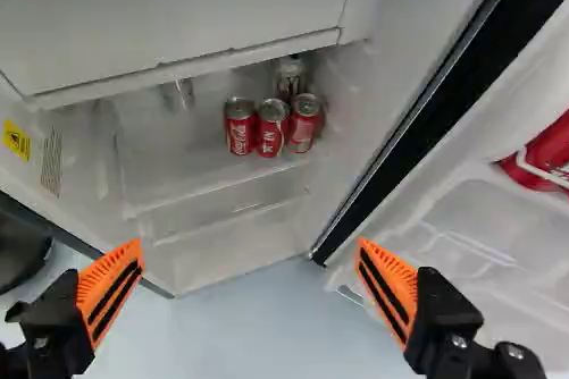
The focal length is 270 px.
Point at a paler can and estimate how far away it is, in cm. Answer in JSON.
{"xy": [273, 134], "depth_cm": 45.2}
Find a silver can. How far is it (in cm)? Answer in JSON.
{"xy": [290, 73], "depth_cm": 44.5}
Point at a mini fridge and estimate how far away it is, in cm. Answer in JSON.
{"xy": [442, 30], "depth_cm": 24.1}
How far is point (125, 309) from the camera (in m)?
0.742
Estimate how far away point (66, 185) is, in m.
0.305
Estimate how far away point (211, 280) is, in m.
0.767
